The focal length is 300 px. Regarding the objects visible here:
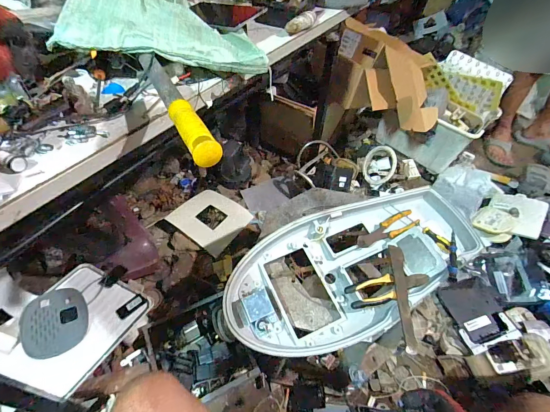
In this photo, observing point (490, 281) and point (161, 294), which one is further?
point (490, 281)

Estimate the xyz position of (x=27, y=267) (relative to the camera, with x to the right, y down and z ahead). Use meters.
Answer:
(-0.828, 0.207, 1.013)

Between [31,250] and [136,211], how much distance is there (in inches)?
14.51

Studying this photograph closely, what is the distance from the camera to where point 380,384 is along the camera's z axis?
868mm

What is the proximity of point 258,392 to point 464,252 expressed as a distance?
0.660 meters

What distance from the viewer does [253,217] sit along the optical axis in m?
1.223

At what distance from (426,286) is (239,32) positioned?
653mm

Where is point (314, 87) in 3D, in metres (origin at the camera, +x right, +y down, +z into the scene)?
(0.150, -0.446, 1.144)

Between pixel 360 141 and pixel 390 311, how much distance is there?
41.68 inches

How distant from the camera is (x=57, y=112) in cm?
46.4

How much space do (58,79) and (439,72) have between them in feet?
4.507

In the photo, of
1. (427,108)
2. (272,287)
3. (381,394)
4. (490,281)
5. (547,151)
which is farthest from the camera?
(547,151)

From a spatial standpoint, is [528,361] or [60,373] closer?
[60,373]

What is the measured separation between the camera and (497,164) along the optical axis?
54.51 inches

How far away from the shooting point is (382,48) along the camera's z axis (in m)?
1.062

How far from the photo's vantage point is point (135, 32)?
46.3 centimetres

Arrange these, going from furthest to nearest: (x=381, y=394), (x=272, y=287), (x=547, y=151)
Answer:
(x=547, y=151) → (x=381, y=394) → (x=272, y=287)

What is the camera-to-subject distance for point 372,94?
3.566 feet

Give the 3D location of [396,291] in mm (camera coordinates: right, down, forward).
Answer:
(251, 178, 628)

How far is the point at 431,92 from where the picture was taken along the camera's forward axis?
1257mm

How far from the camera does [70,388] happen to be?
2.268ft

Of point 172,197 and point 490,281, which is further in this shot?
point 172,197

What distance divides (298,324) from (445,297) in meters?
0.669
